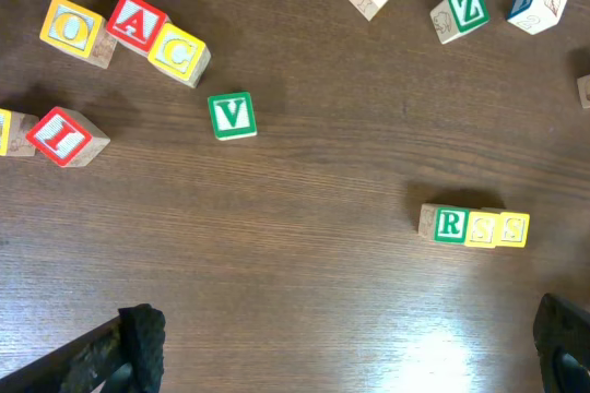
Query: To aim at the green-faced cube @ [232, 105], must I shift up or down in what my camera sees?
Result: up
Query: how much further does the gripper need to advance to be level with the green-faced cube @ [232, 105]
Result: roughly 18.9 cm
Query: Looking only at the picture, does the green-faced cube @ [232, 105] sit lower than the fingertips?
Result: no
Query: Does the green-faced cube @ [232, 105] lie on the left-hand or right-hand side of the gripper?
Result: left
